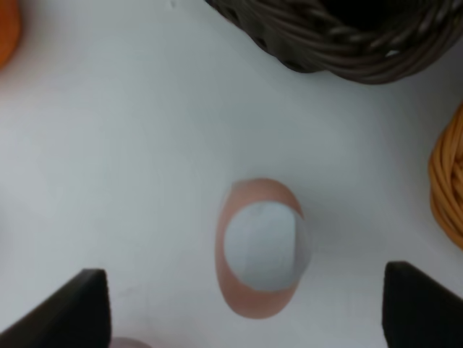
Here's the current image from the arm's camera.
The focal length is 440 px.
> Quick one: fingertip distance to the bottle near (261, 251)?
About 0.036 meters from the bottle near (261, 251).
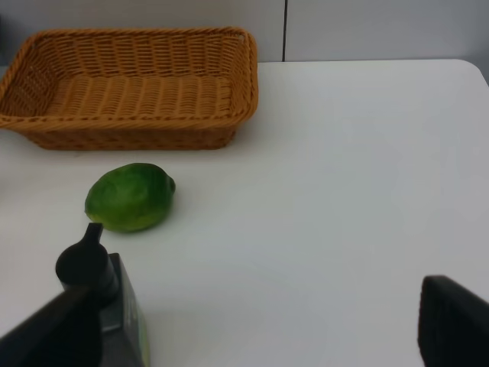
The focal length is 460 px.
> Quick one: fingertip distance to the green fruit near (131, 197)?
About 0.341 meters from the green fruit near (131, 197).
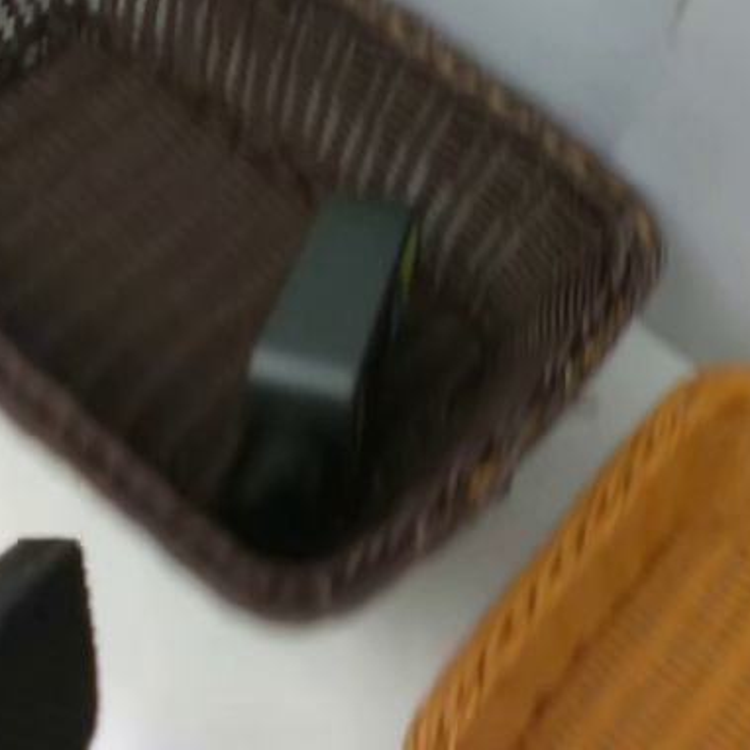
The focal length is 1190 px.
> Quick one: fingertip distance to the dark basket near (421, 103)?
About 0.346 meters from the dark basket near (421, 103).
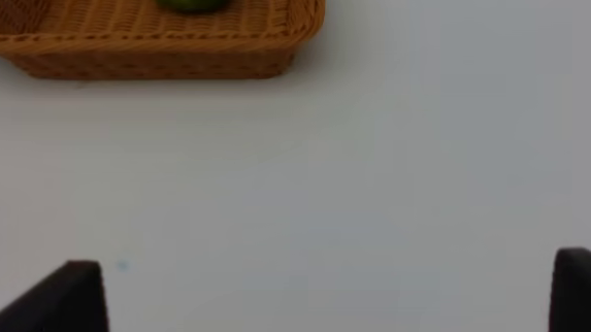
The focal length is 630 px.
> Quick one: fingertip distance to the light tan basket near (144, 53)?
About 0.410 meters from the light tan basket near (144, 53).
